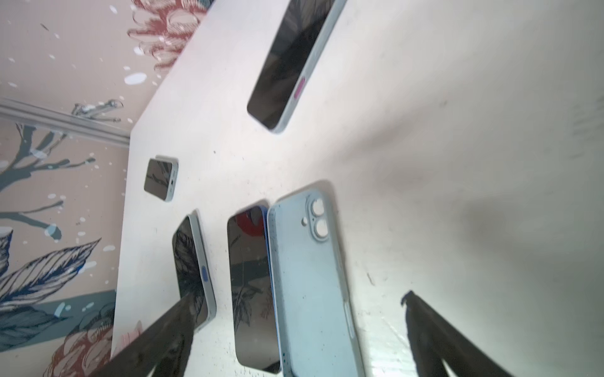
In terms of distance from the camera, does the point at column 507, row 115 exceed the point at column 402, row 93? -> No.
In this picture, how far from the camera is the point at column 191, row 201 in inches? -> 14.1 inches.
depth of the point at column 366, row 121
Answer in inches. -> 6.8 inches.
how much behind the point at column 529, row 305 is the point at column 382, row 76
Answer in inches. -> 2.5 inches.
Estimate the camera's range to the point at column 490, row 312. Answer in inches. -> 4.5 inches.
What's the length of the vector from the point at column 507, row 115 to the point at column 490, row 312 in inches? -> 4.0 inches.
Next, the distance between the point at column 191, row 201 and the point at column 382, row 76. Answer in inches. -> 13.0 inches.
